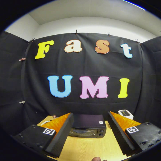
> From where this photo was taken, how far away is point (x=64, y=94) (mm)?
916
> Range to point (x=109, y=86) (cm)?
85.5
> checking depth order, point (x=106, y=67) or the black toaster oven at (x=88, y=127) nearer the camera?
black toaster oven at (x=88, y=127)
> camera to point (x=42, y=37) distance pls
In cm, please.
94.1
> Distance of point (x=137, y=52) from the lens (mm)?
793
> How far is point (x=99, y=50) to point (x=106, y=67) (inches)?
11.2
